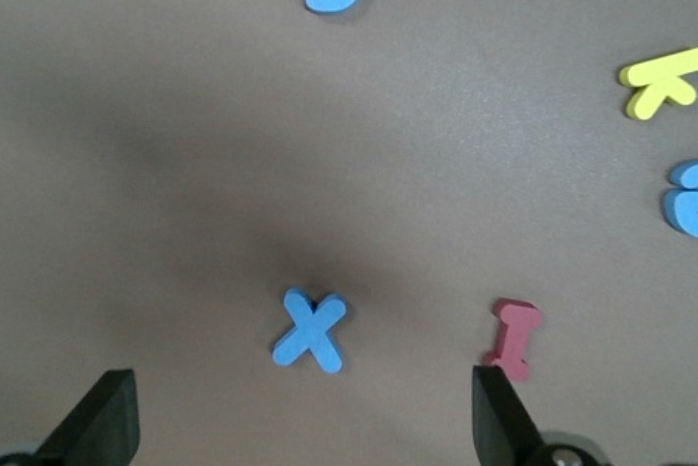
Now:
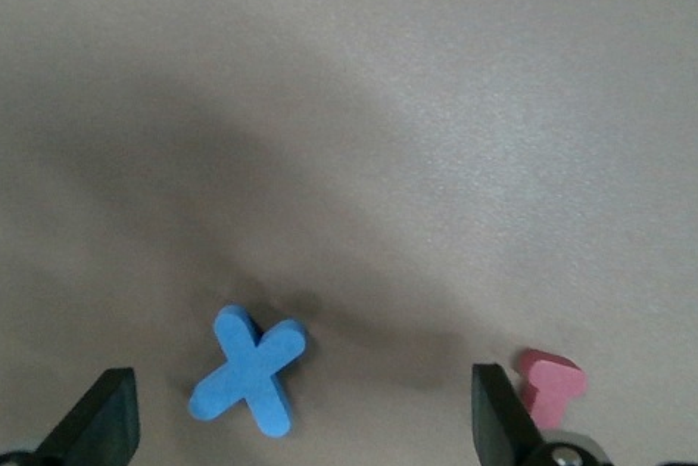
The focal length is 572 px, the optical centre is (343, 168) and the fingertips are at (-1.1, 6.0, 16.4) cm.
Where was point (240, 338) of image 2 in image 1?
[302, 309]
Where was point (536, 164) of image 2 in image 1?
[492, 170]
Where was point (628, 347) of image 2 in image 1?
[571, 290]
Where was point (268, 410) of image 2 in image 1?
[326, 355]
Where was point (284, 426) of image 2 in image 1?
[338, 366]
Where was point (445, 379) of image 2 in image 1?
[445, 325]
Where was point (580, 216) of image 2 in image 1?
[527, 202]
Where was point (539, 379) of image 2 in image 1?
[509, 318]
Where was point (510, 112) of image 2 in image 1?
[470, 137]
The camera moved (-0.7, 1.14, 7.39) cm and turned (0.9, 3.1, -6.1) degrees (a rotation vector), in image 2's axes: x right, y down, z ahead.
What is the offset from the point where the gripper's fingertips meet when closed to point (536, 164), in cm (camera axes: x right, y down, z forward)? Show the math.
In image 1: (492, 170)
Lens distortion: small
Corrected for the turn = (492, 170) rotated by (-0.9, -3.1, 6.1) degrees = (458, 193)
Parallax in x = 458 − 536 = -78 px
Pixels from centre = 458 − 343 = 115 px
Depth = (focal length × move right − pixels from centre × move ahead) / parallax = (572 × (-0.7) − 115 × 7.39) / (-78) = (-400.4 − 849.85) / (-78) = -1250.25 / (-78) = 16.0 cm
Right of the camera = (x − centre x) × depth / focal length = (536 − 343) × 16.0 / 572 = 5.4 cm
Down from the camera = (y − centre y) × depth / focal length = (164 − 168) × 16.0 / 572 = -0.1 cm
From the fingertips = (right, down, depth) − fingertips = (5.4, -0.1, 16.0) − (-1.1, 6.0, 16.4) = (6.5, -6.1, -0.4) cm
Is that point where the fingertips would close? no
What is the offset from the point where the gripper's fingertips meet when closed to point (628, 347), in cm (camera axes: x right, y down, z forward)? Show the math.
In image 1: (571, 290)
Lens distortion: small
Corrected for the turn = (571, 290) rotated by (-0.9, -3.1, 6.1) degrees = (522, 319)
Parallax in x = 522 − 628 = -106 px
Pixels from centre = 522 − 343 = 179 px
Depth = (focal length × move right − pixels from centre × move ahead) / parallax = (572 × (-0.7) − 179 × 7.39) / (-106) = (-400.4 − 1322.81) / (-106) = -1723.21 / (-106) = 16.3 cm
Right of the camera = (x − centre x) × depth / focal length = (628 − 343) × 16.3 / 572 = 8.1 cm
Down from the camera = (y − centre y) × depth / focal length = (347 − 168) × 16.3 / 572 = 5.1 cm
From the fingertips = (right, down, depth) − fingertips = (8.1, 5.1, 16.3) − (-1.1, 6.0, 16.4) = (9.2, -0.9, -0.1) cm
Is that point where the fingertips would close? no
